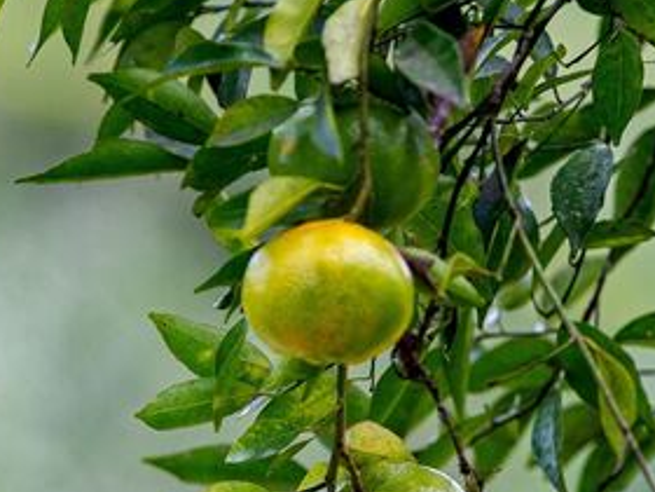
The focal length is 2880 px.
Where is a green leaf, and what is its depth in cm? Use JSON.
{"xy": [111, 162], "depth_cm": 114.0}
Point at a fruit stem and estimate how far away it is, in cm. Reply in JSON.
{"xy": [340, 451], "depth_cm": 109.9}
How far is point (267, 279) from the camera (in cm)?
100.3
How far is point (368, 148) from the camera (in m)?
1.012
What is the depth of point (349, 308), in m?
0.990
